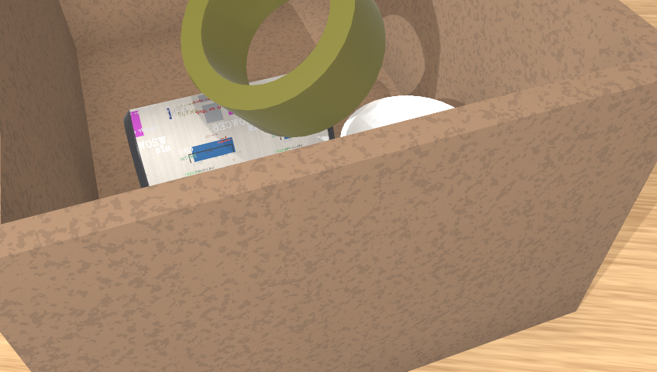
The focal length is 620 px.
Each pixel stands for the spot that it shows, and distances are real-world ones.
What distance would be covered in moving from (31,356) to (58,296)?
0.032 meters

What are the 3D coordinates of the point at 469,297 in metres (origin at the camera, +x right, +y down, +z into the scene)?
(0.067, 0.053, 0.293)

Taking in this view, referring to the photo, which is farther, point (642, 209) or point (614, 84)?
point (642, 209)

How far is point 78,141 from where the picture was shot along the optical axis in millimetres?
390

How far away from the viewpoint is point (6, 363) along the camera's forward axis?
0.335m

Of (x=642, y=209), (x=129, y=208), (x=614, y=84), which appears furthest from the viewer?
(x=642, y=209)

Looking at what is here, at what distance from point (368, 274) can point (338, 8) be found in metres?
0.135

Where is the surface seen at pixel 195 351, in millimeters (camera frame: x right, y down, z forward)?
(-52, 65, 242)

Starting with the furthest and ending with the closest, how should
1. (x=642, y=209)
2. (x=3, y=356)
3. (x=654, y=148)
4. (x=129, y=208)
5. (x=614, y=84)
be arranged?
1. (x=642, y=209)
2. (x=3, y=356)
3. (x=654, y=148)
4. (x=614, y=84)
5. (x=129, y=208)

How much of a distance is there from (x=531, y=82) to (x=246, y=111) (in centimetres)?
14.6

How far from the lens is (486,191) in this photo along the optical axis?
0.235m

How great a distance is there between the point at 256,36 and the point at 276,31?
0.064 feet

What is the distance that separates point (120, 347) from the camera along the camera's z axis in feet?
0.730

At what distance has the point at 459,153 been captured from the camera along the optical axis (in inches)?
8.36

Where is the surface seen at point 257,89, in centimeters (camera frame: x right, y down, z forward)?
(-3.6, -4.9, 31.2)

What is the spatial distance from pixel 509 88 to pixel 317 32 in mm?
247

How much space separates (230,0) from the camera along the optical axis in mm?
350

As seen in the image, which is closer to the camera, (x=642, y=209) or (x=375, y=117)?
(x=375, y=117)

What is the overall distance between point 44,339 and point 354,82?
19.2 cm

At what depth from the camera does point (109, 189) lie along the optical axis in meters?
0.417

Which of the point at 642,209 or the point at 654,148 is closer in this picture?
the point at 654,148

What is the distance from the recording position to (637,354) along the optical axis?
1.100 ft

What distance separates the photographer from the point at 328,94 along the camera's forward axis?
0.315 metres
